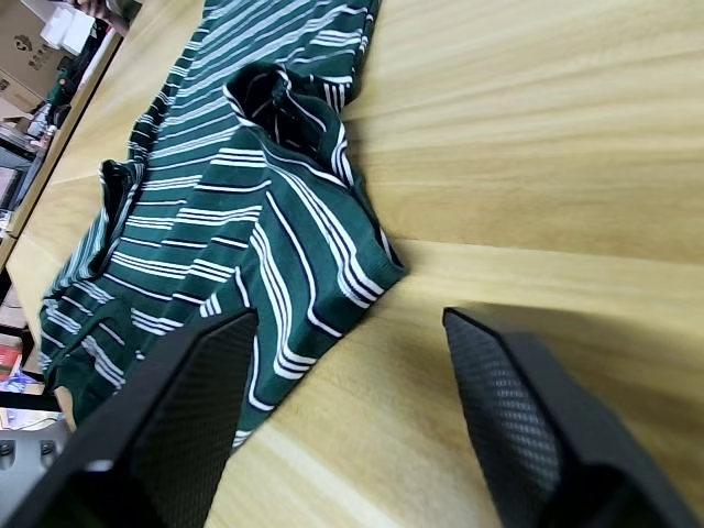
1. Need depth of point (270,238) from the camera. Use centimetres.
16.2
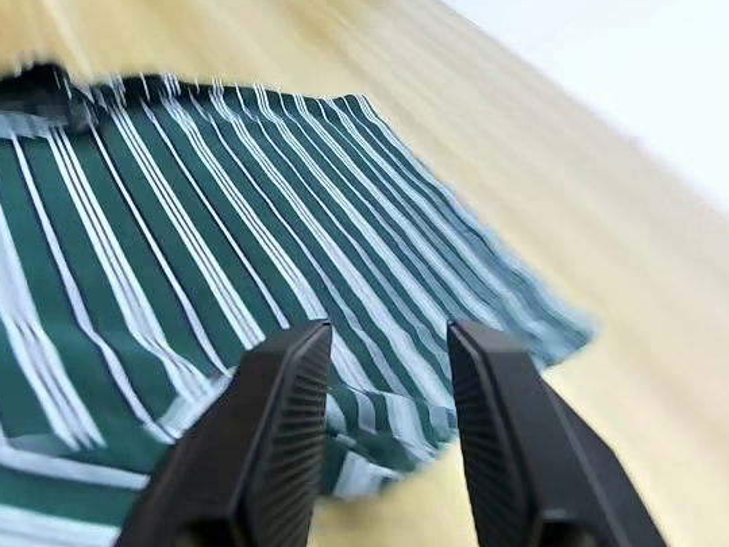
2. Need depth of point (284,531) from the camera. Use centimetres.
6.4
